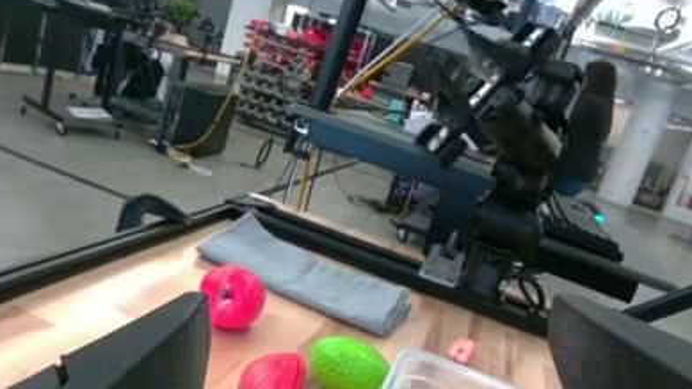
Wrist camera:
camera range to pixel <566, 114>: 0.65m
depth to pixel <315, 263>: 0.56m
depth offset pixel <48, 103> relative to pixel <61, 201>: 1.11m
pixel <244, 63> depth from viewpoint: 3.91m
